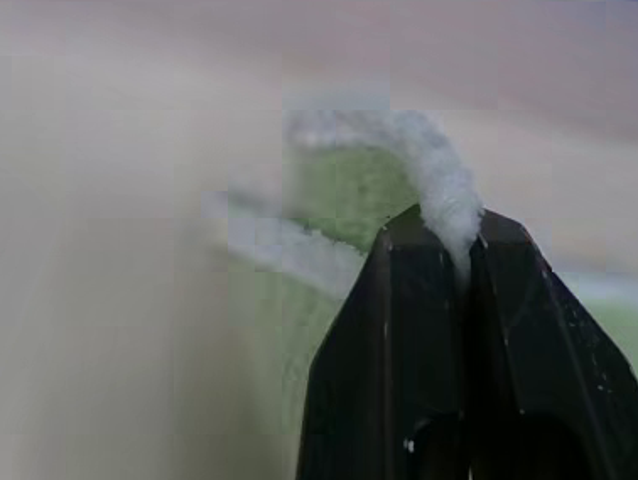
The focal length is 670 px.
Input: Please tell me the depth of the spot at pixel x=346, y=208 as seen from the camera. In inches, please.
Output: 4 inches
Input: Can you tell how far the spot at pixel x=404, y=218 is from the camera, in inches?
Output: 3 inches
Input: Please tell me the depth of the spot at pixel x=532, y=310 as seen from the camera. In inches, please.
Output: 3 inches
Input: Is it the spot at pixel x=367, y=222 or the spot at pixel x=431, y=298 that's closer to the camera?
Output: The spot at pixel x=431, y=298
